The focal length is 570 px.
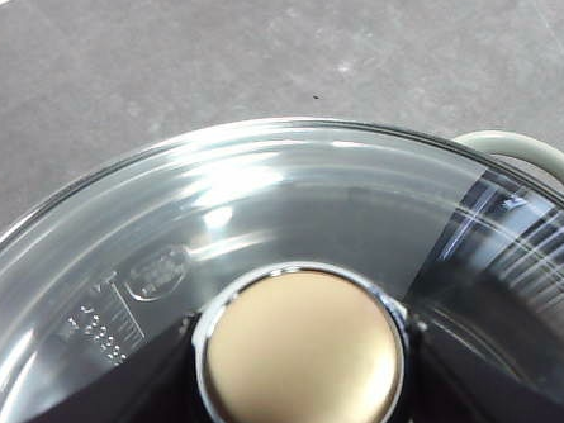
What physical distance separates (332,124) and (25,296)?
12.7cm

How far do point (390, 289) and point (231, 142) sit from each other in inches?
3.42

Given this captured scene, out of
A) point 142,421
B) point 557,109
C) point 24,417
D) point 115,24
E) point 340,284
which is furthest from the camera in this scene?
point 115,24

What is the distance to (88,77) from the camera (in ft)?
1.526

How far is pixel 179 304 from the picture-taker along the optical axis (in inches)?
8.86

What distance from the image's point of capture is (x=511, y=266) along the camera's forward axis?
0.679 ft

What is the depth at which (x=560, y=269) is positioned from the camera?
0.198 metres

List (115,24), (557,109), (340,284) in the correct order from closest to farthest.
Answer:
(340,284) → (557,109) → (115,24)

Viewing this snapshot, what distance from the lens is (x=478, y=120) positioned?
41.2 centimetres

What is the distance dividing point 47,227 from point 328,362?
0.442ft

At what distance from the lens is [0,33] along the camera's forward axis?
513 millimetres

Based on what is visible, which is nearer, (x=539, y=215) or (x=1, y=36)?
(x=539, y=215)

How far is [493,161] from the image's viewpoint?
21.4cm

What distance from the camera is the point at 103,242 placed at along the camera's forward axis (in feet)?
0.713

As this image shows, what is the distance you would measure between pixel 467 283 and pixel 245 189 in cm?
9.4

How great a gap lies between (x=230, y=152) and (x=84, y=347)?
9.2 cm

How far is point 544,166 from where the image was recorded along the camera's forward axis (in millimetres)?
238

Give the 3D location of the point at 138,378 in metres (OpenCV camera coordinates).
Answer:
(-0.024, 0.028, 0.097)

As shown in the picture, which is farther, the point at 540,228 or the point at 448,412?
the point at 540,228

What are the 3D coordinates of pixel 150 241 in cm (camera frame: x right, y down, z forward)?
(-5.1, 1.2, 22.4)

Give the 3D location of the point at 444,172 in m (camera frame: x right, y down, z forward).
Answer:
(0.061, -0.015, 0.216)

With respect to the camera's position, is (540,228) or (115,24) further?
(115,24)

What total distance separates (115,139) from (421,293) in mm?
281
